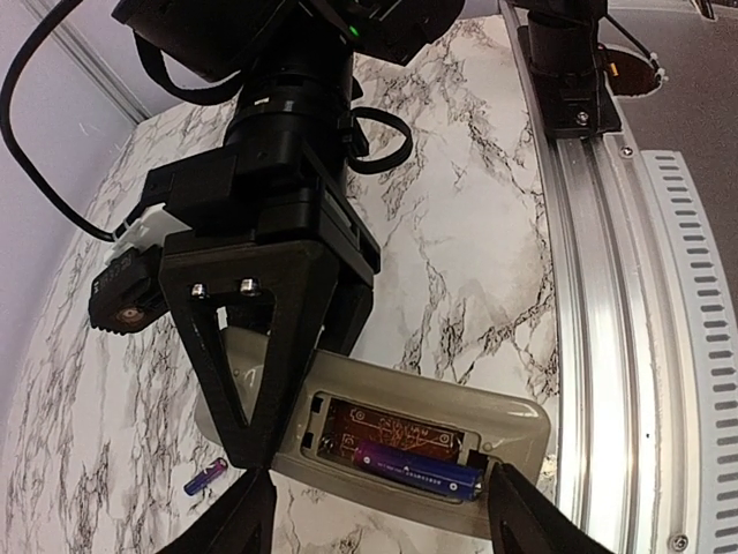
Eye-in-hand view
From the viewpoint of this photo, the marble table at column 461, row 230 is 277 mm away.
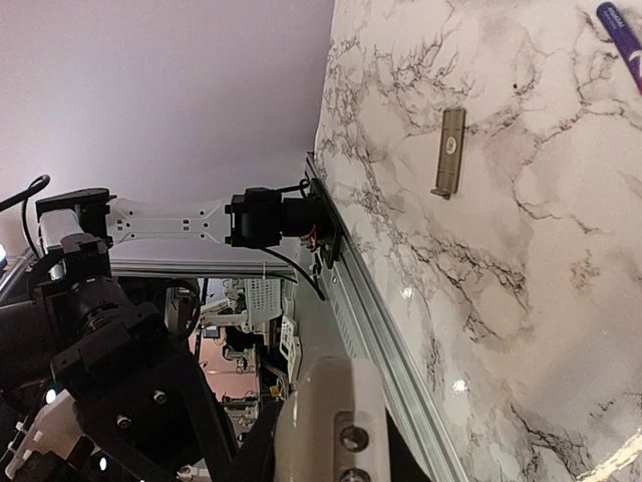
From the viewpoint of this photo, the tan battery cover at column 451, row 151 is 208 mm away.
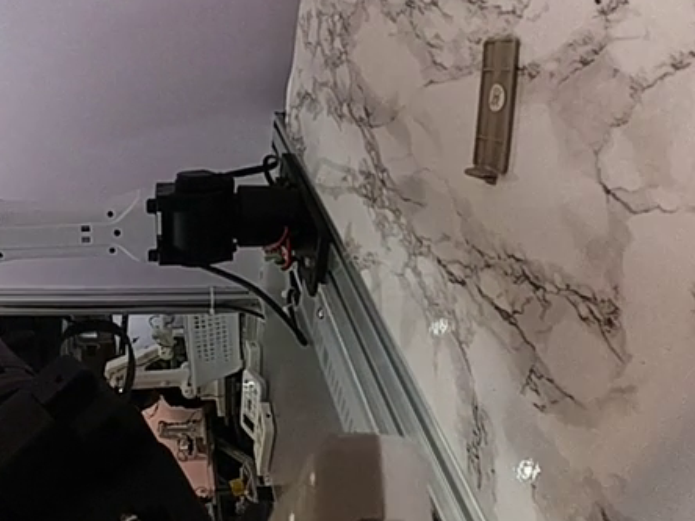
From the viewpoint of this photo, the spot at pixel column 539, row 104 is 186 mm away.
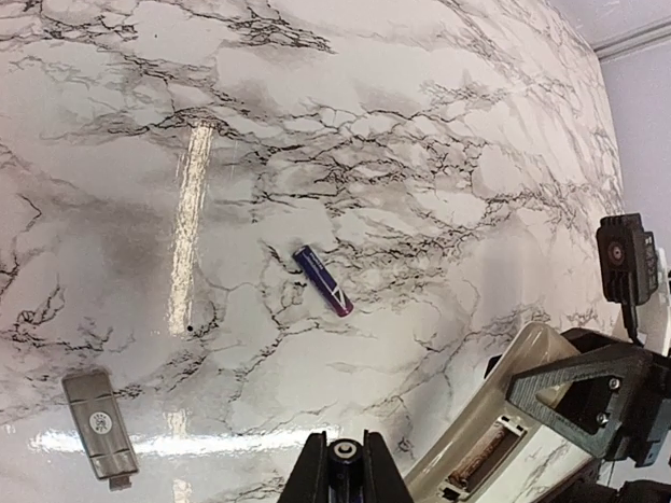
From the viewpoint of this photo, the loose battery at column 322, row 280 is 187 mm away.
